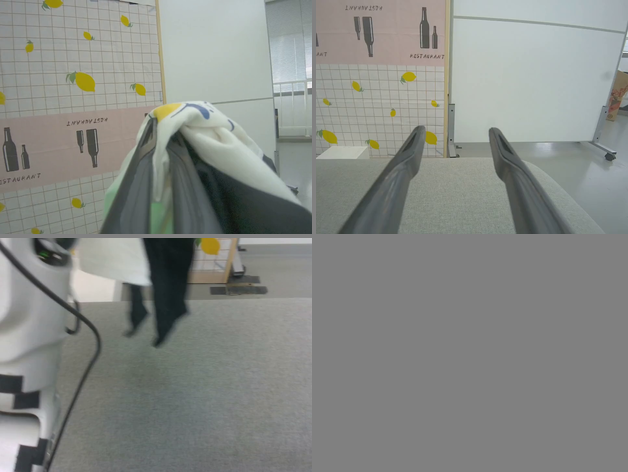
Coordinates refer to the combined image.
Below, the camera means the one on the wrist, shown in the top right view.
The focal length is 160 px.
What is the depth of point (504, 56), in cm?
100.4
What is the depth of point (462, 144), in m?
1.185
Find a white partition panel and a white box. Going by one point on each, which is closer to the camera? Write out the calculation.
White partition panel: at (535, 81), depth ≈ 106.4 cm
White box: at (343, 152), depth ≈ 88.4 cm
Depths: 88.4 < 106.4
Closer: white box
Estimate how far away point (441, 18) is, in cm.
77.9
